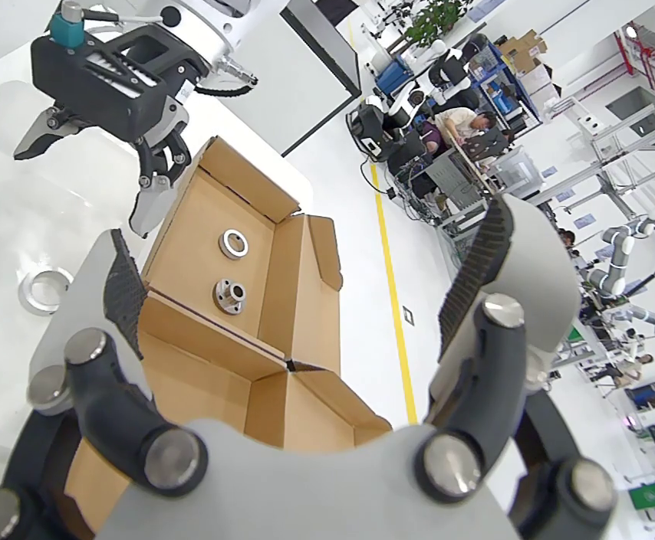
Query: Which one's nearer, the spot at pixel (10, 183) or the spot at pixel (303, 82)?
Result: the spot at pixel (10, 183)
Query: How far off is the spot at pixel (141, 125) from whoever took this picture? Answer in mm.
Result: 203 millimeters
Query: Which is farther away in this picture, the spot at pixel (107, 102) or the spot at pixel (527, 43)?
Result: the spot at pixel (527, 43)
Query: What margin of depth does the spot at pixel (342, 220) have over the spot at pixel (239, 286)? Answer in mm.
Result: 2075 millimeters
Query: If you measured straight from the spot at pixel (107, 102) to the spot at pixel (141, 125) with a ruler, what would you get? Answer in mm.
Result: 21 millimeters
